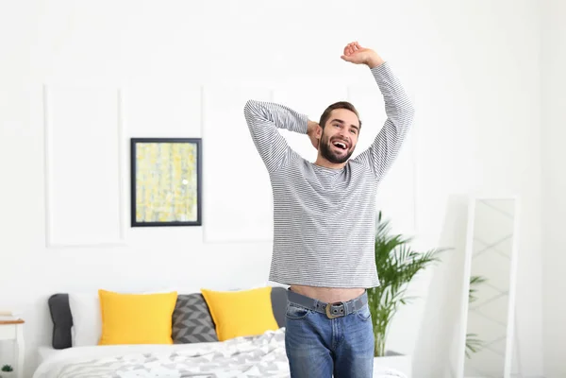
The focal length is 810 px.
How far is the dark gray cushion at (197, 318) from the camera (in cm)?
509.8
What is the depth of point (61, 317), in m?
5.121
